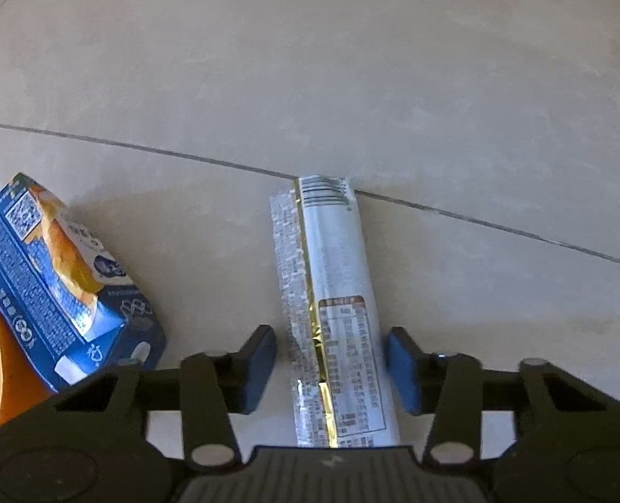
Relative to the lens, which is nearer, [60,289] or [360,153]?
[60,289]

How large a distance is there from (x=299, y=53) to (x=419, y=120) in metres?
0.087

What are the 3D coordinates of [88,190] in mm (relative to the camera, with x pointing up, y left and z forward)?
(32, 122, 197)

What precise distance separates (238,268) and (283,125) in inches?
3.19

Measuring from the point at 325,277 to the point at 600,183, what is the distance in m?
0.177

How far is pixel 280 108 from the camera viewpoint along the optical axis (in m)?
0.211

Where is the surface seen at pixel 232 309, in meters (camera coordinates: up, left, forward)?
(-0.025, 0.034, 0.172)

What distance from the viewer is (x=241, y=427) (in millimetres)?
155

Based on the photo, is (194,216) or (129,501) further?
(194,216)

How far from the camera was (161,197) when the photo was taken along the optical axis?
193 millimetres

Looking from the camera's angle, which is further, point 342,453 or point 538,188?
point 538,188

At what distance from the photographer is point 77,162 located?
0.204m

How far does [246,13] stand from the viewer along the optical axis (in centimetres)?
24.5

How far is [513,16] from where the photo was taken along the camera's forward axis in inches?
9.70

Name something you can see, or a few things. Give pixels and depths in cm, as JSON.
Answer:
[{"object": "silver wrapper", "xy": [337, 309], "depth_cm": 14.4}]

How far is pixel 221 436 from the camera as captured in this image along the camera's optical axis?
2.63 inches

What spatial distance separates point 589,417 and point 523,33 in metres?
0.286

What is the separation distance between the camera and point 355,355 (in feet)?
0.448
